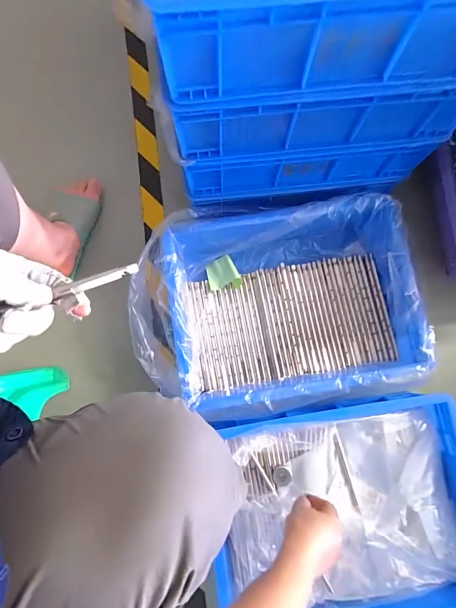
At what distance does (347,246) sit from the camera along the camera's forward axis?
25.39 inches

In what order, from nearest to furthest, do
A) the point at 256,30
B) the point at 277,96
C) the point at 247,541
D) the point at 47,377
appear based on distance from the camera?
the point at 256,30 < the point at 277,96 < the point at 247,541 < the point at 47,377

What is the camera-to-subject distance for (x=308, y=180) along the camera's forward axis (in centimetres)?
56.0

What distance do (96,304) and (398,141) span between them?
58.4 cm

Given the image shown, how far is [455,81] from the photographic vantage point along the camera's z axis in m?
0.37

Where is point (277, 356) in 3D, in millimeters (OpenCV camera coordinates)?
(91, 96, 594)

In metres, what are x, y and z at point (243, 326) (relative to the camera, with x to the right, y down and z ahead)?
(0.030, 0.042, 0.613)

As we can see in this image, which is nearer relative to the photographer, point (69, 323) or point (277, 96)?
point (277, 96)

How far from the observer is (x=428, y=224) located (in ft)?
2.05

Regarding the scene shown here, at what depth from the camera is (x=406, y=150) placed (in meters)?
0.50

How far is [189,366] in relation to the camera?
520mm

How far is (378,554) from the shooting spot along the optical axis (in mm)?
488

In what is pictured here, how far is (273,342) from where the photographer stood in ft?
1.98

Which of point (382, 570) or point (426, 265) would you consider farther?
point (426, 265)

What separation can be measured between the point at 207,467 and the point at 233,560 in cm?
36.7

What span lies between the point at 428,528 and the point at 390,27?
0.66 m

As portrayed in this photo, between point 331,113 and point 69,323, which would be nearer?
point 331,113

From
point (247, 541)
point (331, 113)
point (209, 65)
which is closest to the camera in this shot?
point (209, 65)

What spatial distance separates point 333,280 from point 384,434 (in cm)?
27.7

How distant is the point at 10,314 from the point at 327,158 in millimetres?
463

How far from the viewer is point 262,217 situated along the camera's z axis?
0.56 metres

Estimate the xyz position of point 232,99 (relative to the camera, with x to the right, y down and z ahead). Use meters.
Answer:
(0.005, -0.228, 0.363)

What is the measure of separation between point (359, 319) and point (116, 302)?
0.47 meters
